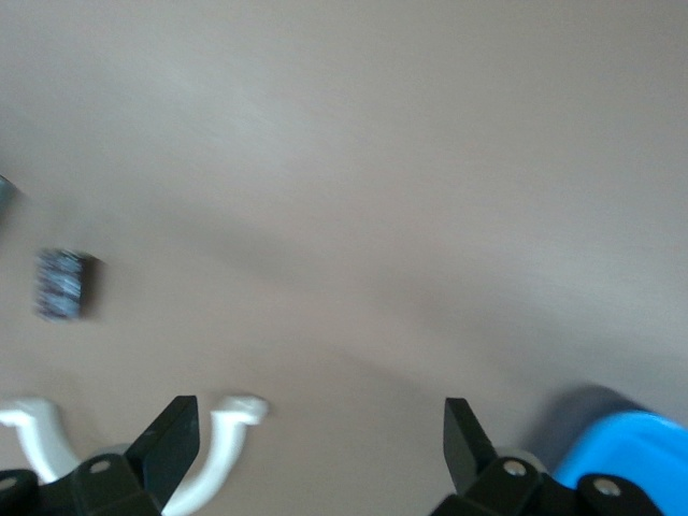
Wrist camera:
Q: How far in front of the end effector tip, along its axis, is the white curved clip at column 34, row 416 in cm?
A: ~14.6 cm
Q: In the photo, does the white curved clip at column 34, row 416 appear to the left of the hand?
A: yes
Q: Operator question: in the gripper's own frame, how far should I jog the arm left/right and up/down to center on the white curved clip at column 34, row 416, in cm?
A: left by 22.9 cm, then down by 6.9 cm
